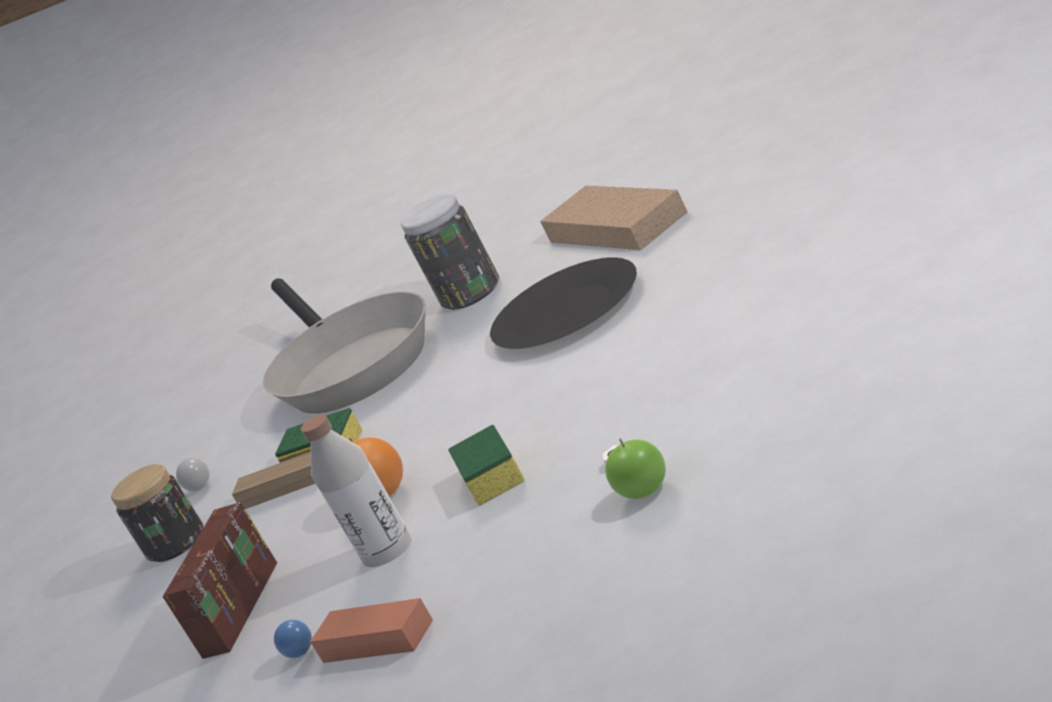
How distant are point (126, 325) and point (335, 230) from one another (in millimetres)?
379

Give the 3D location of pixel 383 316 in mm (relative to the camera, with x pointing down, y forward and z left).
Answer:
(-46, 2800, 194)

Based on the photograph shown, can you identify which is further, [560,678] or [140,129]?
[140,129]

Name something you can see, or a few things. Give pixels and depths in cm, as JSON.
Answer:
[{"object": "pan", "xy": [346, 350], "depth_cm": 280.0}, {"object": "bottle", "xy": [355, 495], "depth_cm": 219.9}]

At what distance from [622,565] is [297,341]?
0.91 m

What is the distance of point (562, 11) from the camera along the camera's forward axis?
12.301 ft

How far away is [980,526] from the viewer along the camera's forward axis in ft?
5.92

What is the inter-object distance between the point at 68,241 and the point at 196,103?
0.60 metres

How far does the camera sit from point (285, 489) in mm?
2497

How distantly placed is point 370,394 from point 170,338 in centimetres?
64.2

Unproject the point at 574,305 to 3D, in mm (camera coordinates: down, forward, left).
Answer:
(-57, 2590, -60)

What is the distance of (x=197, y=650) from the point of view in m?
2.23

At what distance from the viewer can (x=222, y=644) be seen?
2.22 metres

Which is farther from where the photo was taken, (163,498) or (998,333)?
(163,498)

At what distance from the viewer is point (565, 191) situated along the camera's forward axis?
2960mm

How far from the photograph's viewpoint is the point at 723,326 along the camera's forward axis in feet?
7.75

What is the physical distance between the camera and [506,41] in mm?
3742

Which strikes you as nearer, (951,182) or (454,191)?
(951,182)
